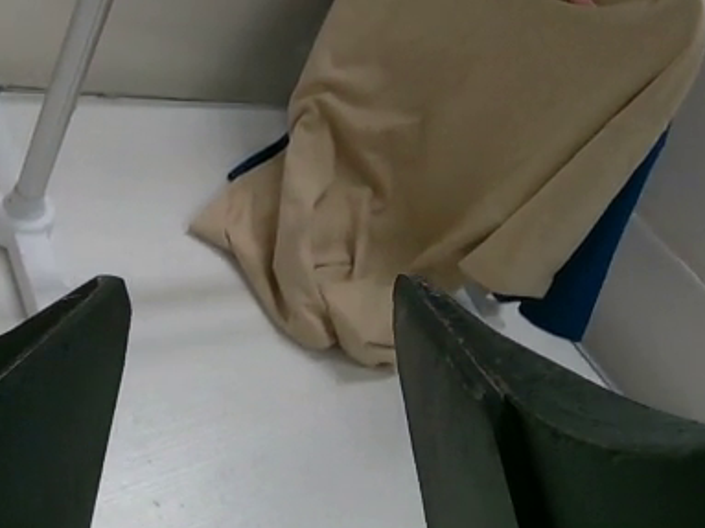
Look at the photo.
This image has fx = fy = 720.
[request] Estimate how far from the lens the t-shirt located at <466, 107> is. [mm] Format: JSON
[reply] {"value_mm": 728}
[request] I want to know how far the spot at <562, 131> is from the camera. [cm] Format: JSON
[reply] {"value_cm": 65.2}
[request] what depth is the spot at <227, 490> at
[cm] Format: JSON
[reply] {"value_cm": 54.9}
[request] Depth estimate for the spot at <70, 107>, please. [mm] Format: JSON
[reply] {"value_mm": 520}
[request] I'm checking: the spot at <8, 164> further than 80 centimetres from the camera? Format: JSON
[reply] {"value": false}
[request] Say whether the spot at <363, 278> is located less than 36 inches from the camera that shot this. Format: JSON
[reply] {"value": true}
